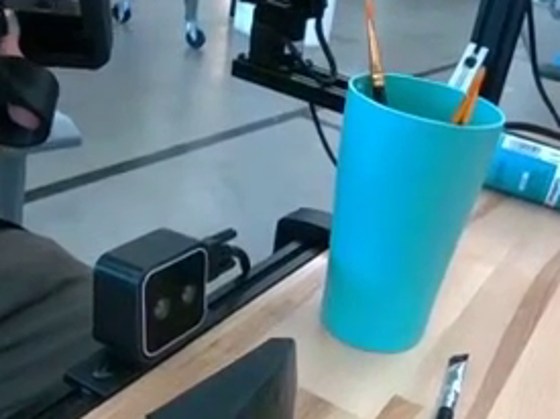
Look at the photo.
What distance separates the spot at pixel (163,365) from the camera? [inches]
12.4 inches.

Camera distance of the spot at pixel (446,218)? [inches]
12.1 inches.

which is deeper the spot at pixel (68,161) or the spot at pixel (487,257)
The spot at pixel (68,161).

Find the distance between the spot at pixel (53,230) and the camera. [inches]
79.7 inches.

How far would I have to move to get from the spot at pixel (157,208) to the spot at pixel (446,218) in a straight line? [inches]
78.1 inches.

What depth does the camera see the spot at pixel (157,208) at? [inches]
88.0 inches.

